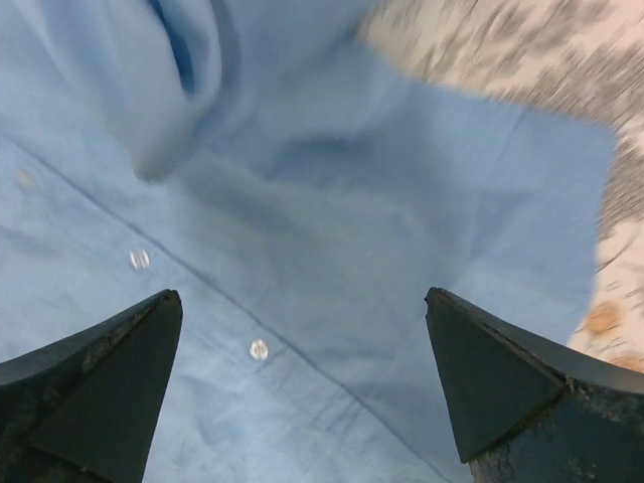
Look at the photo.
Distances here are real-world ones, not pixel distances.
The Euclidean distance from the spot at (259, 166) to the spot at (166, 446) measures 19 centimetres.
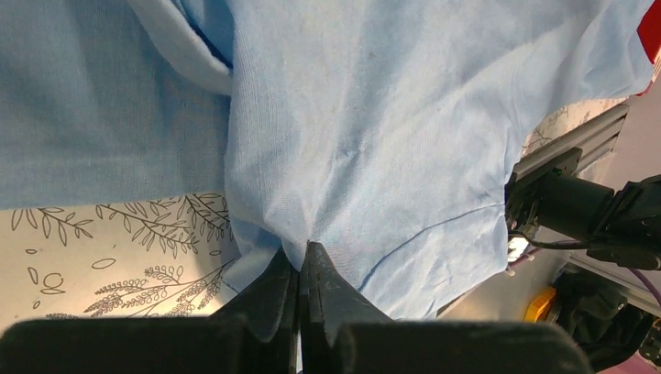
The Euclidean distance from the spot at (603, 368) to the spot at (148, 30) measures 94 centimetres.
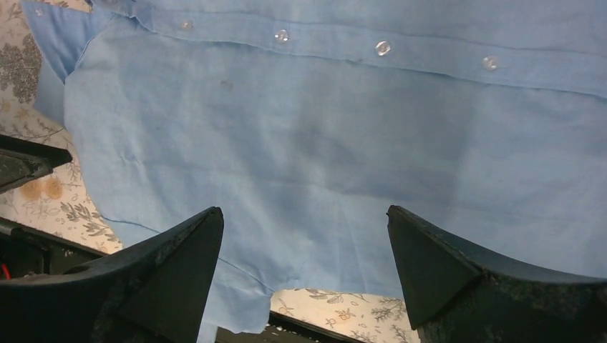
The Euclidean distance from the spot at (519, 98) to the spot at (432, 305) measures 22 centimetres.
